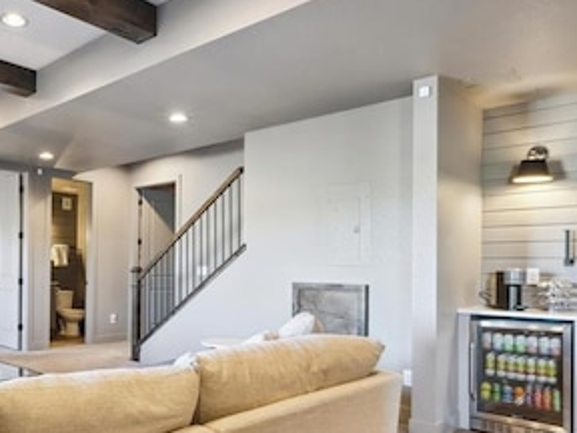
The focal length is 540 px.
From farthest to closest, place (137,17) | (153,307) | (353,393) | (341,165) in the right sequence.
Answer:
1. (153,307)
2. (341,165)
3. (137,17)
4. (353,393)

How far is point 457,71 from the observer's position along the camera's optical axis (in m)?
4.01

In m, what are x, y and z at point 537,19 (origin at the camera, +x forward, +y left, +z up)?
(3.29, -1.20, 0.99)

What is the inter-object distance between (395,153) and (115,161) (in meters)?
3.52

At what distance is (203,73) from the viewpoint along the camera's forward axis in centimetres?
375

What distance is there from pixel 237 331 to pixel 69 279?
440cm

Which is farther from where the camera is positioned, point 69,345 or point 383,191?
point 69,345

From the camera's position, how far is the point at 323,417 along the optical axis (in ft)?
7.61

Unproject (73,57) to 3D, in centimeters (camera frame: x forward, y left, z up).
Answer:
(406, 169, 125)

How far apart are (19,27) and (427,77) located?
2.81 metres

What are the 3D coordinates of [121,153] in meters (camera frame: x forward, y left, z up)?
(6.16, 1.99, 0.75)

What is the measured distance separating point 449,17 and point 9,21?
2668 mm

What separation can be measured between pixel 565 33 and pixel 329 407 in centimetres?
247

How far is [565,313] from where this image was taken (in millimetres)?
4241

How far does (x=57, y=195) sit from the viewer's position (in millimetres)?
8464

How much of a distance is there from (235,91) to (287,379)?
2585mm

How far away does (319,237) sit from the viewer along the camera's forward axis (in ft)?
16.7

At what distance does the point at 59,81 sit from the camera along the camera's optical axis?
4167 millimetres

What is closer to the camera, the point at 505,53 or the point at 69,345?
the point at 505,53

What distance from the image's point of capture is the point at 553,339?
160 inches

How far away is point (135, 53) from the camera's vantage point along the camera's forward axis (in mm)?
3625

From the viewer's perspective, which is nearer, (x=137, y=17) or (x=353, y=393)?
(x=353, y=393)

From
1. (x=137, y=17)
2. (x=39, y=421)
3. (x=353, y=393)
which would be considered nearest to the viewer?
(x=39, y=421)
